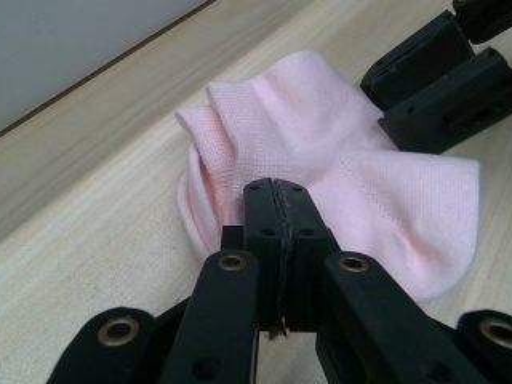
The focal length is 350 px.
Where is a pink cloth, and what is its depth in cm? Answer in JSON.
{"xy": [287, 127], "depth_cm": 11.5}
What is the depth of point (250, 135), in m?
0.103
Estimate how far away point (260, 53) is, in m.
0.177
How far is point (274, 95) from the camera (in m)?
0.121
